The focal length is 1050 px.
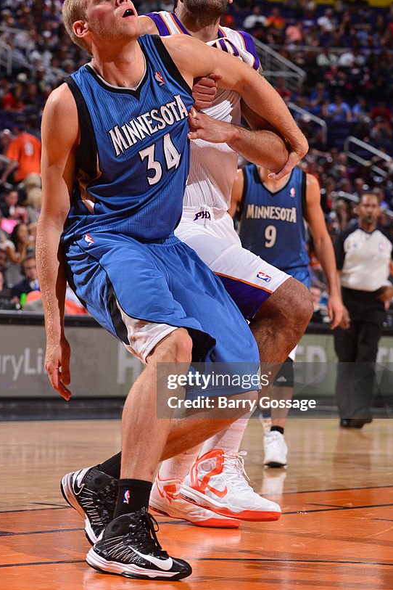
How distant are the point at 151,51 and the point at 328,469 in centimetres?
361

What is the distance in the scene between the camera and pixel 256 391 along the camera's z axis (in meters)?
3.74

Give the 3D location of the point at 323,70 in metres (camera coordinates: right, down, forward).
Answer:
(3.15, -5.59, 25.87)

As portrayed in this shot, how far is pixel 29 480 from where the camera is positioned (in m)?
5.85

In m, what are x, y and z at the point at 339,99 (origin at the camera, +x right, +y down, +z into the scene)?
(3.37, -4.59, 24.52)

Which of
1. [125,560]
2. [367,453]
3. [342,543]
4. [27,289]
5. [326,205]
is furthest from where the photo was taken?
[326,205]

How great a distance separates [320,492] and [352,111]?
67.4 feet

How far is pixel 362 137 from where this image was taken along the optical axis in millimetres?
23684

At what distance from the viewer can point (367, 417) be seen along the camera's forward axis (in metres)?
10.1

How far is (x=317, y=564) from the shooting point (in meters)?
3.61

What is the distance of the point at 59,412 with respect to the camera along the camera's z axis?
10.7 m

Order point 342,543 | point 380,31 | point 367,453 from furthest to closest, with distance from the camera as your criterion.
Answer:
point 380,31 > point 367,453 > point 342,543

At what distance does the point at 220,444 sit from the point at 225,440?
0.08 ft

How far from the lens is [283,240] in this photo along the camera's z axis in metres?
7.25

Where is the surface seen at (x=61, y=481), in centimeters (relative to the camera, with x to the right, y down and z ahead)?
(-50, 69, 389)

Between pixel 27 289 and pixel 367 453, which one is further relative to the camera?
pixel 27 289

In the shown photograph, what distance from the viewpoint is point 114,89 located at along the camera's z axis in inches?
146

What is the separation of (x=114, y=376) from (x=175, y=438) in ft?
25.3

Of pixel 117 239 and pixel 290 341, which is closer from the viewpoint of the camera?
pixel 117 239

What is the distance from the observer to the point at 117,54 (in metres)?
3.70

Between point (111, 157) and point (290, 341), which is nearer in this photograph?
point (111, 157)

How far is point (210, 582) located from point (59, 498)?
2013mm

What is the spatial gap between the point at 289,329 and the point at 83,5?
1.57 m
